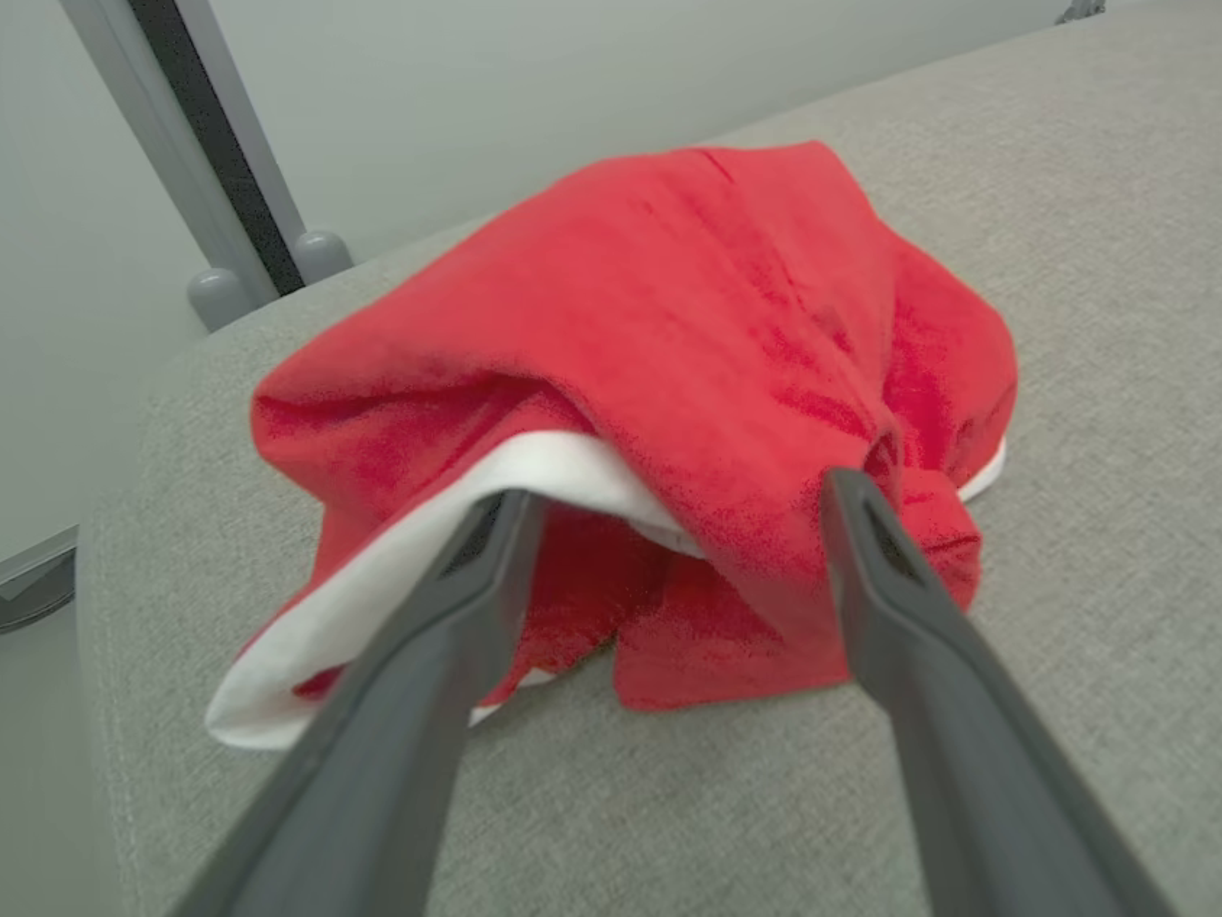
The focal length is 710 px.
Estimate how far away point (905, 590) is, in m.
0.079
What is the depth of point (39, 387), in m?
0.490
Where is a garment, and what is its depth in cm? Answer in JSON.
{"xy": [684, 339], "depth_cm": 11.1}
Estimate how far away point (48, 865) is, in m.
0.465
